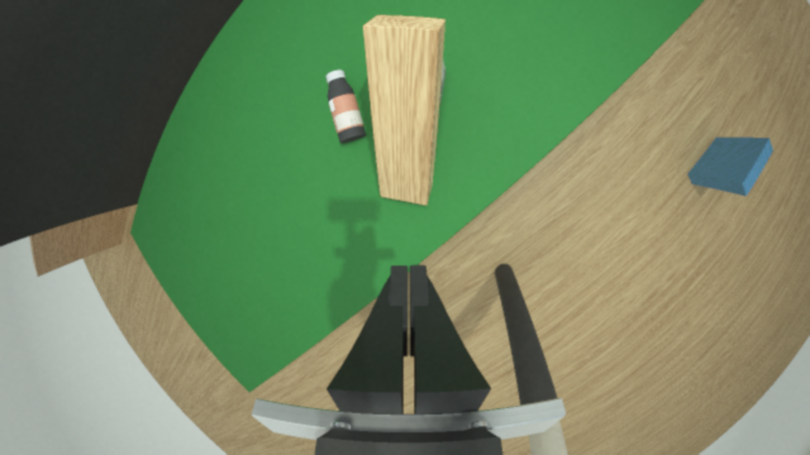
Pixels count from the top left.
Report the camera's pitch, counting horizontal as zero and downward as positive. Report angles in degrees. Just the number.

72

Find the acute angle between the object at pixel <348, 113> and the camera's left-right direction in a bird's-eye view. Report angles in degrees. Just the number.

74

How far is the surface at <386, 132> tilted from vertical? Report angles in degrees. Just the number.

49

